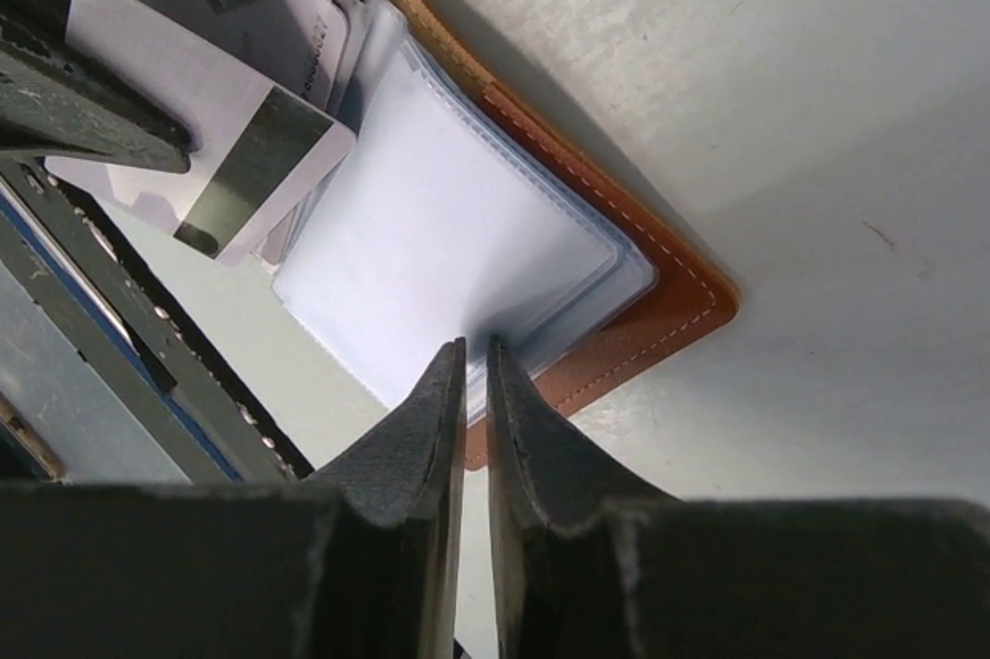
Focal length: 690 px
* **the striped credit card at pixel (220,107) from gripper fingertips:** 0.07 meters.
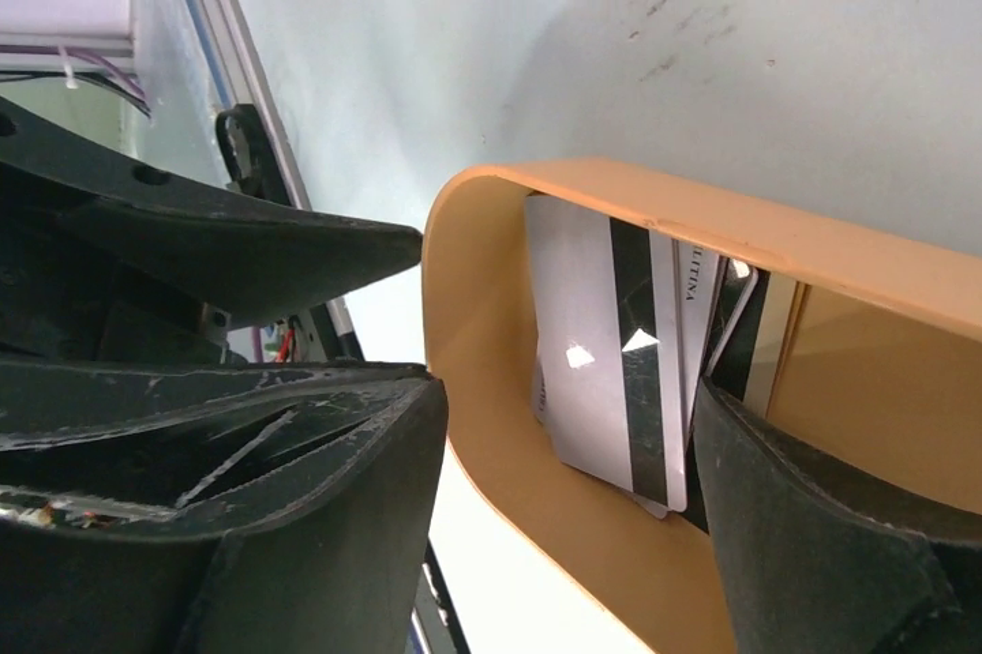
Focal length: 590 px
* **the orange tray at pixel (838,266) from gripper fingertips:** 0.08 meters.
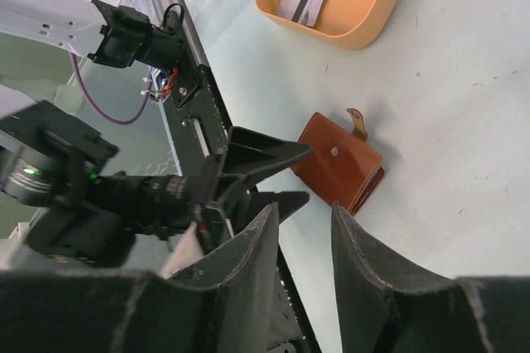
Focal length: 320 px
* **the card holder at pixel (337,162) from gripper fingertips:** 0.20 meters.
